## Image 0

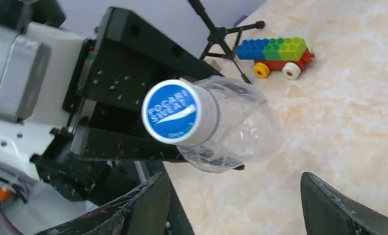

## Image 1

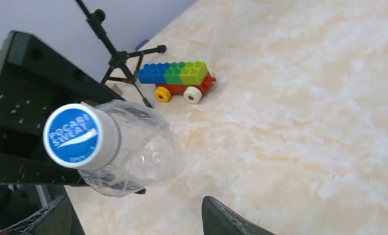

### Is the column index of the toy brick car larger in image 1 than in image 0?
no

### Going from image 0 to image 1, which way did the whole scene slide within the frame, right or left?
left

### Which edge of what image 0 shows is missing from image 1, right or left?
left

